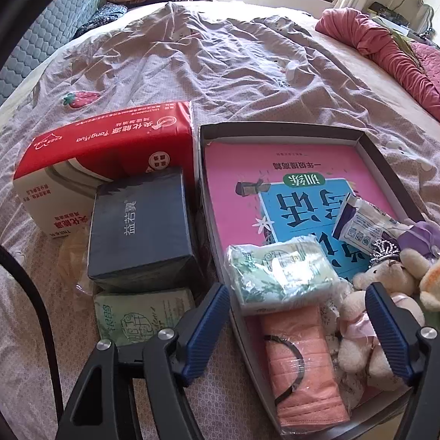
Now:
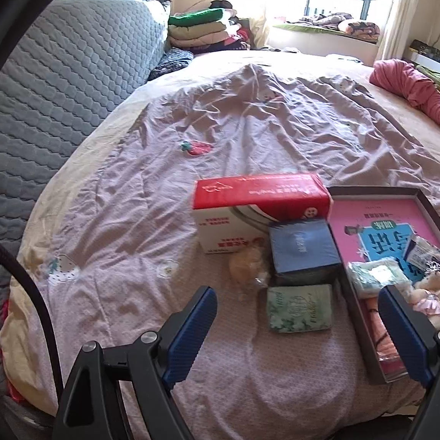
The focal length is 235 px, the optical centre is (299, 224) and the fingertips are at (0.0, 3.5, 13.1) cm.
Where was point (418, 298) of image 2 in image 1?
[357, 310]
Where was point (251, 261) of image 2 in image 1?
[73, 252]
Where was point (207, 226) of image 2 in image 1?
[31, 202]
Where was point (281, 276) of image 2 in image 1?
[95, 281]
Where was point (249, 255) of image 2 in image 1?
[73, 241]
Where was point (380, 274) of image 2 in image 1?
[285, 271]
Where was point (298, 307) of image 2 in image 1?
[138, 331]
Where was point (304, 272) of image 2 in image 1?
[127, 274]
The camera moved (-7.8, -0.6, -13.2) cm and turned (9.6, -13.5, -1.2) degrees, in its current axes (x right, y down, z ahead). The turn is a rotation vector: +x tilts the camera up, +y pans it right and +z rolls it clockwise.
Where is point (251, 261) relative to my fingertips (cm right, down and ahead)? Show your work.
In image 1: (73, 252)
Lens distortion: too large to triangulate
Depth by eye ≈ 27.3 cm
Right of the camera ≈ -5.7 cm
Down from the camera ≈ 4.4 cm
Offset = (right, down, depth) − fingertips = (-5.7, 4.4, 27.3) − (0.0, 3.5, 13.1) = (-5.7, 0.9, 14.2) cm
Between the fingers? no
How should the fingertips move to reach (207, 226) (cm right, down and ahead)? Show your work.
In image 1: (31, 202)
Lens distortion: too large to triangulate
Depth by eye ≈ 27.5 cm
Right of the camera ≈ -11.4 cm
Down from the camera ≈ 0.3 cm
Offset = (right, down, depth) − fingertips = (-11.4, 0.3, 27.5) − (0.0, 3.5, 13.1) = (-11.4, -3.2, 14.4) cm
Between the fingers? no
